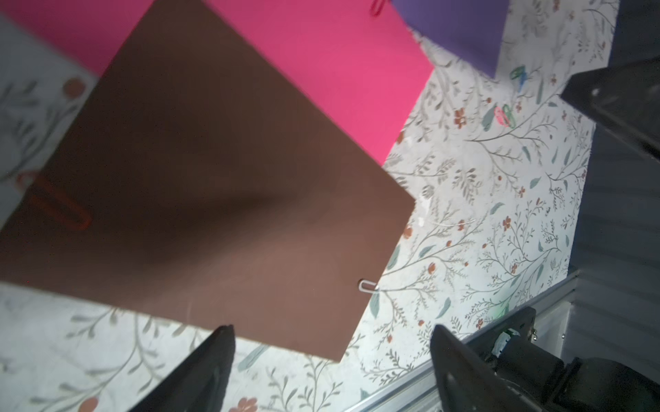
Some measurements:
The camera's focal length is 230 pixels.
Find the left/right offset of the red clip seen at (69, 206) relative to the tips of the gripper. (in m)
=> Left by 0.118 metres.
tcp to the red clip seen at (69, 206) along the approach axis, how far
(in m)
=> ~0.031 metres.
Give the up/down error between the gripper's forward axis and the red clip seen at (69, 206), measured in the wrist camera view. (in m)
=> Up by 0.040 metres.
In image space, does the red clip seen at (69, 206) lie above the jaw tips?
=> Yes.
